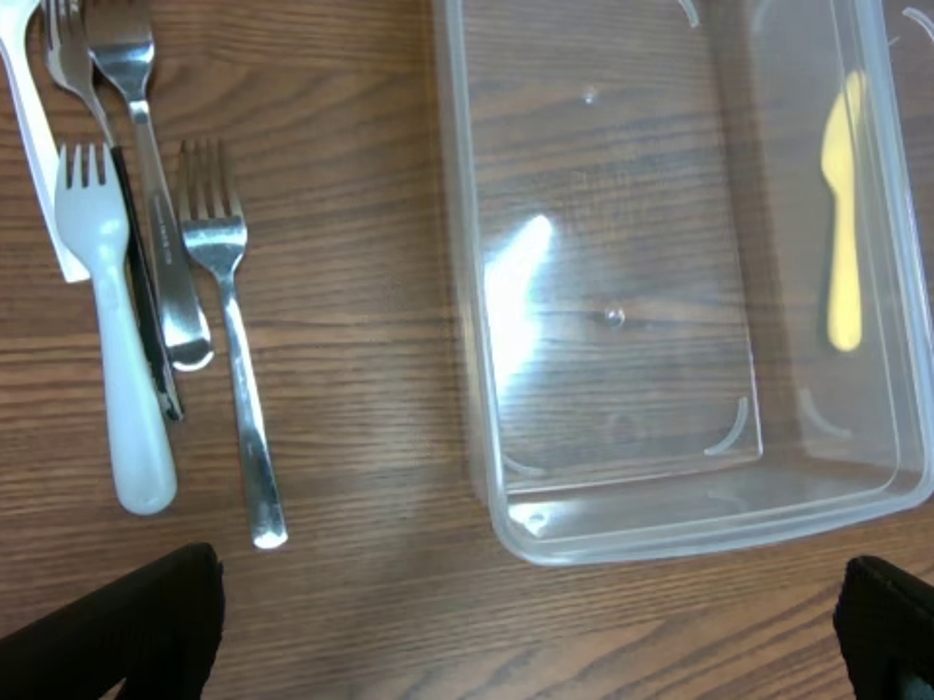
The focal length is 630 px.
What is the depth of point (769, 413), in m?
0.35
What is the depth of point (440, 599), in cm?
28.7
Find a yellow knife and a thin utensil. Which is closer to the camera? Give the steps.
Yellow knife: at (845, 312), depth ≈ 29.6 cm
Thin utensil: at (92, 220), depth ≈ 25.8 cm
Depths: 25.8 < 29.6
Answer: thin utensil
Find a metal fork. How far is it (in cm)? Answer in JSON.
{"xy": [71, 67], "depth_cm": 26.7}
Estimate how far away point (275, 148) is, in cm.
29.2
